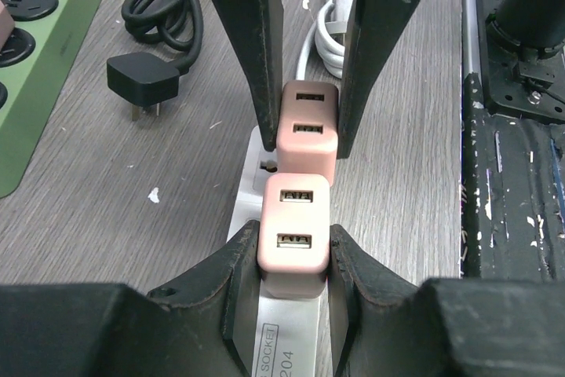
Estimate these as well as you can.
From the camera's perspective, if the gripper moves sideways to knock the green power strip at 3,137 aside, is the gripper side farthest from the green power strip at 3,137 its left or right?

right

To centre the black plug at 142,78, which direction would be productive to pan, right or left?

left

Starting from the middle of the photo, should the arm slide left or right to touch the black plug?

left

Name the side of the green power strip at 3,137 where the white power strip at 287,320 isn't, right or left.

left

